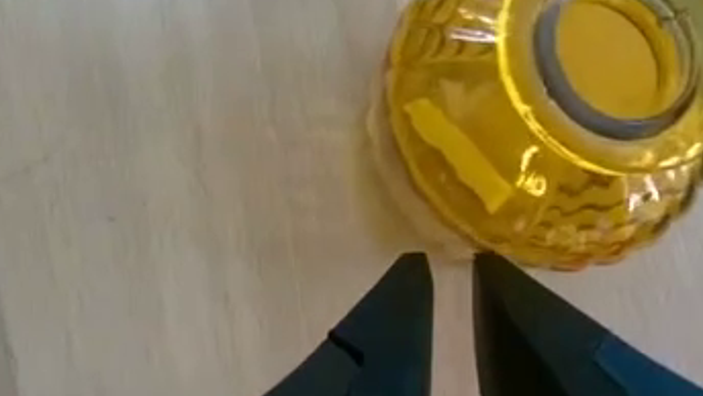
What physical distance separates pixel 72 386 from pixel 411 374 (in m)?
0.128

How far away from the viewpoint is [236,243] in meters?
0.175

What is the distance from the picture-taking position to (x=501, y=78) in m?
0.098

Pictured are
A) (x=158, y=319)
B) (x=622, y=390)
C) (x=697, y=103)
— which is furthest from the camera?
(x=158, y=319)

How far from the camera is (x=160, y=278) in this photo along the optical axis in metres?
0.172

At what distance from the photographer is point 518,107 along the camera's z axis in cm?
9.7

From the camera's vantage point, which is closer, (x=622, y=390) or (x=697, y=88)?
(x=622, y=390)

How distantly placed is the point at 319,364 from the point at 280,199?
0.364 feet

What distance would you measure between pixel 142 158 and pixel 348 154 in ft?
0.176

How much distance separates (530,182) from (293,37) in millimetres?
102

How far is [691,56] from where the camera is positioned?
0.302ft

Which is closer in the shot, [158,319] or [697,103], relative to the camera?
[697,103]

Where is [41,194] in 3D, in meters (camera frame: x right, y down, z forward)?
(-0.078, -0.001, 0.172)

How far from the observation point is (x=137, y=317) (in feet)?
0.560

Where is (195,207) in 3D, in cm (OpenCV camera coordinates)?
(-4.0, 0.2, 17.5)

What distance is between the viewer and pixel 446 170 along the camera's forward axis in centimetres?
10.9

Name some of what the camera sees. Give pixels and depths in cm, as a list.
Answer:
- yellow vase (575, 105): 9.4 cm

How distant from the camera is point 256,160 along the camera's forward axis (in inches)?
7.01
